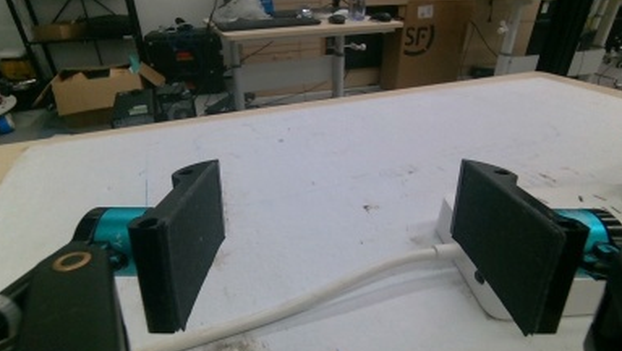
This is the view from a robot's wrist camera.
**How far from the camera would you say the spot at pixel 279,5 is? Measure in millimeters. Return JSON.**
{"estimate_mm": 2383}

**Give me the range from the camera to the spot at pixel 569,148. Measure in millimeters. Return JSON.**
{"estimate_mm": 380}

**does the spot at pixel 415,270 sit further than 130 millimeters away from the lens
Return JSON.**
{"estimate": true}

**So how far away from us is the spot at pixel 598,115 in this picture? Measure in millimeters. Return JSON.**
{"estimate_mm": 464}

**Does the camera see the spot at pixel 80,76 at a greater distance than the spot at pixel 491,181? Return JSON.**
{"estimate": true}

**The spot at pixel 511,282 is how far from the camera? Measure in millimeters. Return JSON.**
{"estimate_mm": 84}

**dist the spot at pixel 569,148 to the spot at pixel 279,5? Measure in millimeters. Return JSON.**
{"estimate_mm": 2347}

